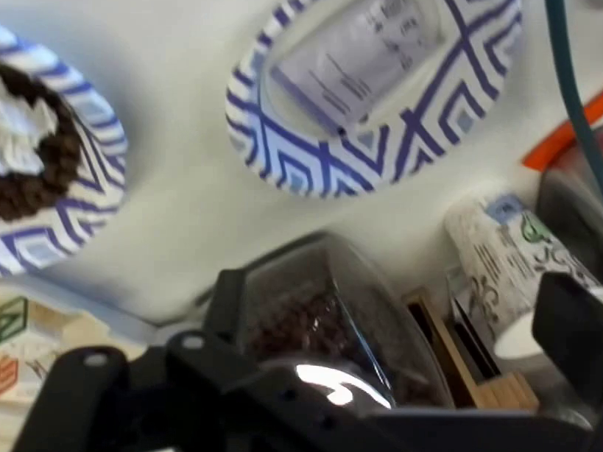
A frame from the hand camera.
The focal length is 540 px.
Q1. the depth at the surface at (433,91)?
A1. Roughly 31.1 cm.

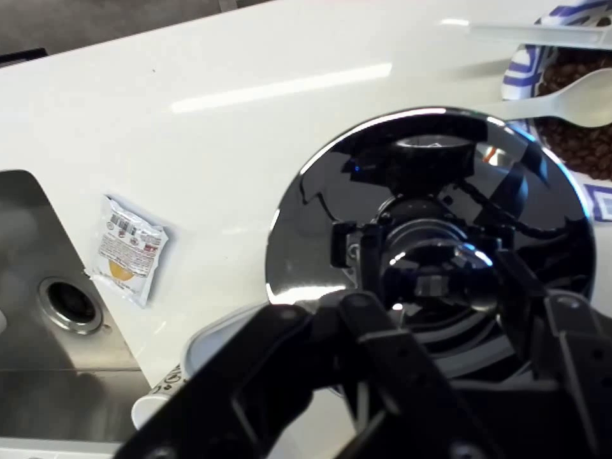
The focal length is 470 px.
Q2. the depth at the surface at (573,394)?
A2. Roughly 8.1 cm.

